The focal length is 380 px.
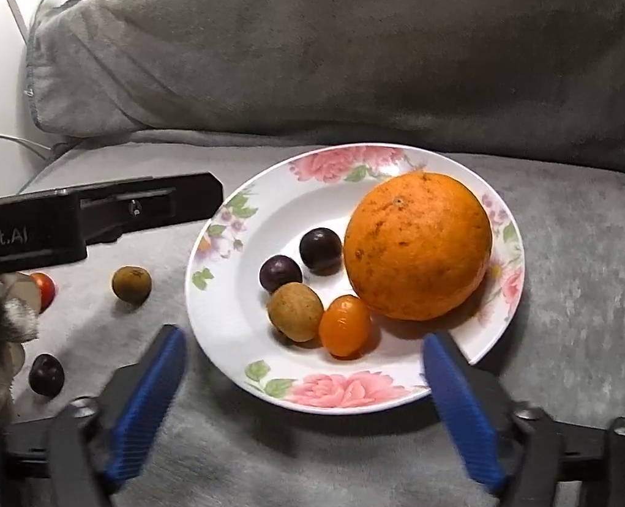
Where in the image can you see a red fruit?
(44, 290)

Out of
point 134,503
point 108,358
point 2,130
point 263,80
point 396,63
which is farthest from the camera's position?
point 2,130

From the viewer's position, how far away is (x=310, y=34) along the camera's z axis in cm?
23.8

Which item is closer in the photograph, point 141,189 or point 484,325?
point 141,189

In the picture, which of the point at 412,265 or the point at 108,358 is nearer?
the point at 412,265

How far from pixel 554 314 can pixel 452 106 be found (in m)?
0.165

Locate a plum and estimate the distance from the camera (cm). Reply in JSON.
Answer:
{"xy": [46, 374], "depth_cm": 18.4}

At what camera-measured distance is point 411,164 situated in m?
0.236

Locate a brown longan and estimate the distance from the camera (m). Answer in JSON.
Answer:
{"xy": [295, 311], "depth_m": 0.178}

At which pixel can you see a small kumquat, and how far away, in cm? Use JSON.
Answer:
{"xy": [347, 326], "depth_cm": 17.1}

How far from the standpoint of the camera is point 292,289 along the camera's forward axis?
0.185m

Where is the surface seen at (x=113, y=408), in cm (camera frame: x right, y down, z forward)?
(-4.5, 3.6, 7.3)

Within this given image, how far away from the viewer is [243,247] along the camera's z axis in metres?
0.225

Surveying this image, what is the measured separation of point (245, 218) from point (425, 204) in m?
0.121

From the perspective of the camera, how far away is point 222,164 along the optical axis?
33.2 cm

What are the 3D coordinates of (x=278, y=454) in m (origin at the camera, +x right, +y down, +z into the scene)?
(-0.015, 0.091, 0.152)

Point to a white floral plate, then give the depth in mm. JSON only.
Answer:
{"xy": [239, 288], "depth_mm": 207}

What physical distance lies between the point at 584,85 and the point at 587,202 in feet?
0.271

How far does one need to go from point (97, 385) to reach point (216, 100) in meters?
0.260

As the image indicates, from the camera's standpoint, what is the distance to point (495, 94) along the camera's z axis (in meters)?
0.231

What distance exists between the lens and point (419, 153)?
9.20 inches

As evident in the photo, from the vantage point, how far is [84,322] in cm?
23.3
